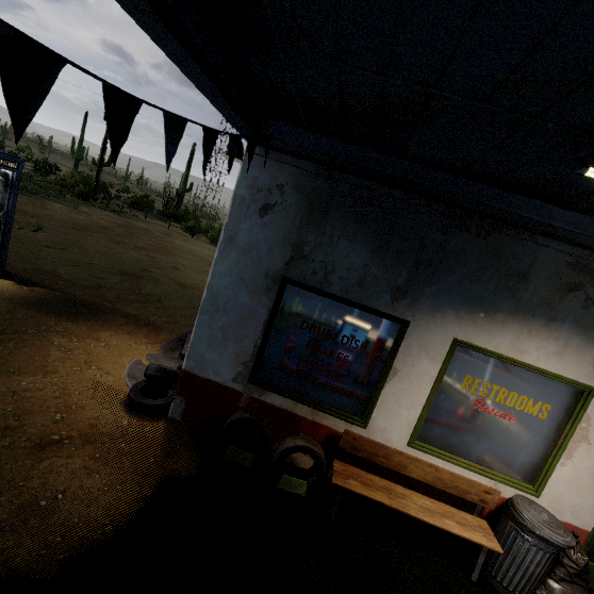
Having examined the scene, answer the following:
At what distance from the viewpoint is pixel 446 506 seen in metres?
4.39

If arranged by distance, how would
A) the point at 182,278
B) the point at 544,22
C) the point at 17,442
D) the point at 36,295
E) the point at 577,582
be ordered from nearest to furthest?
the point at 544,22 < the point at 17,442 < the point at 577,582 < the point at 36,295 < the point at 182,278

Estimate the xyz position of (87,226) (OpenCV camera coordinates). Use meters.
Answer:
(-11.02, -3.74, 17.80)

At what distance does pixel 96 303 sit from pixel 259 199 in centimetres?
592

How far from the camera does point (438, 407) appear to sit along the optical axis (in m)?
4.50

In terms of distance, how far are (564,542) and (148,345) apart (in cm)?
697

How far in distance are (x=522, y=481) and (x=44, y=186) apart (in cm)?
3392

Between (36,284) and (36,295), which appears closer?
(36,295)

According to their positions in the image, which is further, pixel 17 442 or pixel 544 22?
pixel 17 442

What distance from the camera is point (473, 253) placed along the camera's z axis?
413 centimetres

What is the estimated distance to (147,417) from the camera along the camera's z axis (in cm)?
487

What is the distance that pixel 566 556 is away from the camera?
406cm

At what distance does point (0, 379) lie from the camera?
455 cm

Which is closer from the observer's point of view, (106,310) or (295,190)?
(295,190)

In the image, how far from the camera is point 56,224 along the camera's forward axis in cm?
1566

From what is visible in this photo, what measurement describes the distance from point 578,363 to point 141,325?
787 cm

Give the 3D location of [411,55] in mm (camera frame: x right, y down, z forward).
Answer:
(668, -1409, 1997)

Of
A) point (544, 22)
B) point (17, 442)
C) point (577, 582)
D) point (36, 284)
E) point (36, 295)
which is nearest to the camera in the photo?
point (544, 22)

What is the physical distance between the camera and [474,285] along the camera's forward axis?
4180 mm

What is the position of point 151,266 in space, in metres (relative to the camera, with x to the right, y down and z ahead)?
(-5.92, -1.24, 13.80)

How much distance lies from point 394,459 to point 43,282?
876cm

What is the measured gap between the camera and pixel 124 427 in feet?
14.8

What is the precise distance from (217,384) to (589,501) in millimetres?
5010
